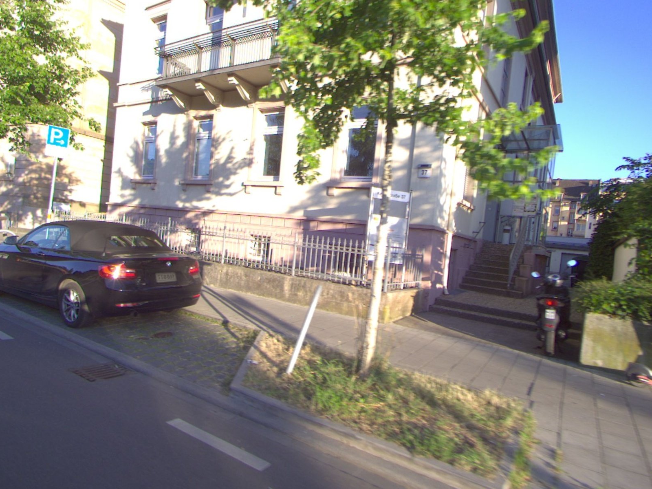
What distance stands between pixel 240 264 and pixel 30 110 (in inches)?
225

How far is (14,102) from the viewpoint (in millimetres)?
8992

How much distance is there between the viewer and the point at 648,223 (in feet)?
22.0

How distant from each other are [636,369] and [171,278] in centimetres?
626

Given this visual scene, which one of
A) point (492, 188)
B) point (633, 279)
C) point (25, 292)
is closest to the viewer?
point (492, 188)

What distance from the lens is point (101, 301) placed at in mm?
5206

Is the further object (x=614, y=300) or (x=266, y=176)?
(x=266, y=176)

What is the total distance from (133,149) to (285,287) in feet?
33.0

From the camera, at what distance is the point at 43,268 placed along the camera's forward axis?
19.2ft

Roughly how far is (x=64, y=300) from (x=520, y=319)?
800 centimetres

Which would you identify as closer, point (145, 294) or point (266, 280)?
point (145, 294)

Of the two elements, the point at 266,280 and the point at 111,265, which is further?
the point at 266,280

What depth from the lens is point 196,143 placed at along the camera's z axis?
43.7 ft

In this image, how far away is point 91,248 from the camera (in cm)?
564

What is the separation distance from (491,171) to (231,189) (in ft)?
33.4

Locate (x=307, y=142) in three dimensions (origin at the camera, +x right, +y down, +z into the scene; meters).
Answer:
(-0.18, -0.92, 3.80)

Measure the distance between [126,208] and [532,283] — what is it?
1402 centimetres

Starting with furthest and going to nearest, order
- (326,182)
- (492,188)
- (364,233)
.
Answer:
(326,182)
(364,233)
(492,188)

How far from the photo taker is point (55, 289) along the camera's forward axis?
5.72m

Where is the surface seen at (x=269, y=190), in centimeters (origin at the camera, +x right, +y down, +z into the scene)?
(-156, -144, 1132)

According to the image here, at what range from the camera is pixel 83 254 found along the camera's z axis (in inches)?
221

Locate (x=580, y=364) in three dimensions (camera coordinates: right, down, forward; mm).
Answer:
(3557, 1612, 5577)

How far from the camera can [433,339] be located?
6367 mm
